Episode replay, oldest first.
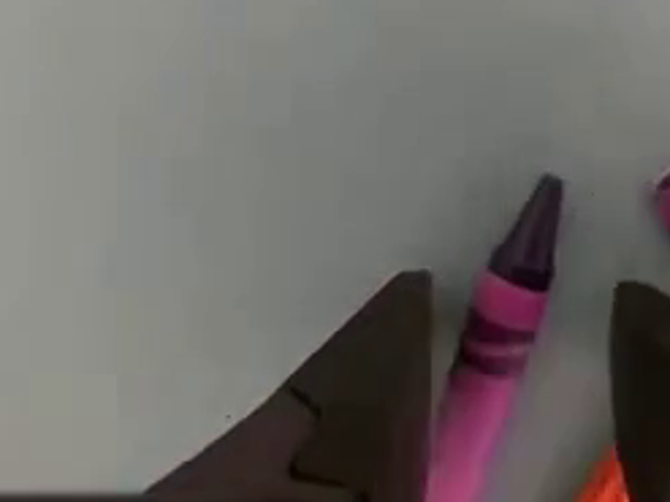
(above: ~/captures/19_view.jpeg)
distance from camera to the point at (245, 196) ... 105 millimeters
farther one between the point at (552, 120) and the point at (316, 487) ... The point at (552, 120)
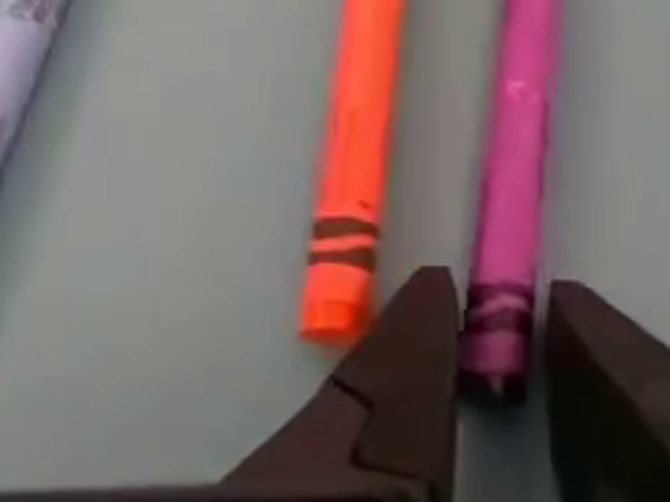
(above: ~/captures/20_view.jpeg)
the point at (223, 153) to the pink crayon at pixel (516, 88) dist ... 39 millimeters
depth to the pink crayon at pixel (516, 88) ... 109 millimeters
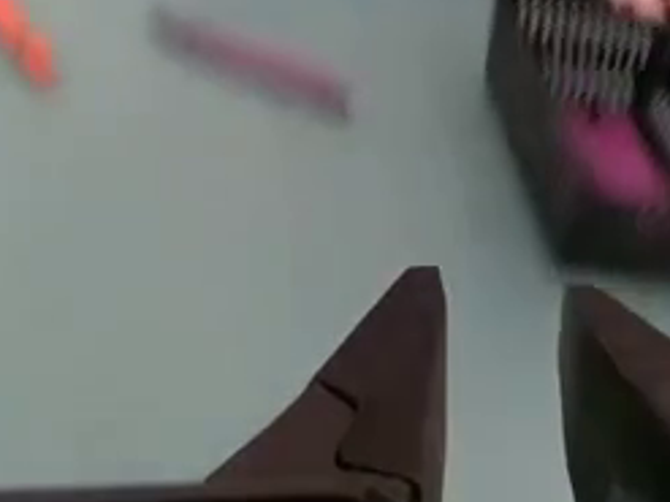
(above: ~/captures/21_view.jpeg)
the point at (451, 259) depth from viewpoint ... 317 millimeters
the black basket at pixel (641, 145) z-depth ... 413 millimeters
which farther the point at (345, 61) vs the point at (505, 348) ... The point at (345, 61)
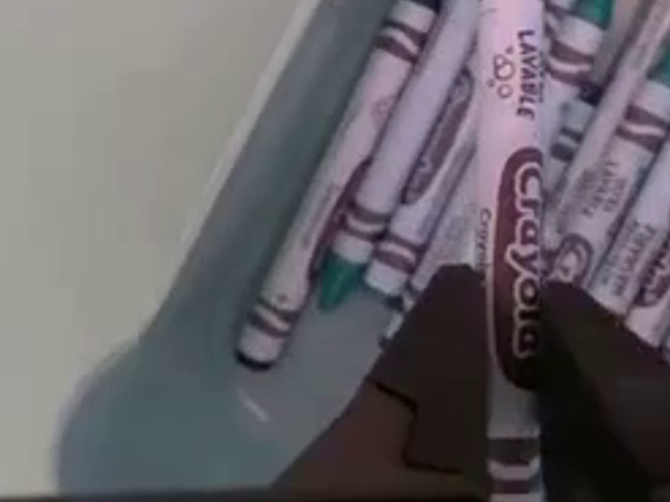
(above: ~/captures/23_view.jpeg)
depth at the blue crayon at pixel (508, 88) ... 105 millimeters
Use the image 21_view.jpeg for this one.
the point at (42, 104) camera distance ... 316 millimeters
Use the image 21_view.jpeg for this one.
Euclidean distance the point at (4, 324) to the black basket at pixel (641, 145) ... 297 millimeters
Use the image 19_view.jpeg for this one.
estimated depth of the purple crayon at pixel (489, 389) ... 107 millimeters
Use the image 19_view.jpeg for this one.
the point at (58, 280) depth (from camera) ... 109 millimeters
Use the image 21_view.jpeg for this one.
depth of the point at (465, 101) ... 400 millimeters
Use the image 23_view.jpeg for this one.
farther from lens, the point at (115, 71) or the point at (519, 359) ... The point at (115, 71)
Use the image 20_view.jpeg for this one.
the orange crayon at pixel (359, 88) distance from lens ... 110 millimeters
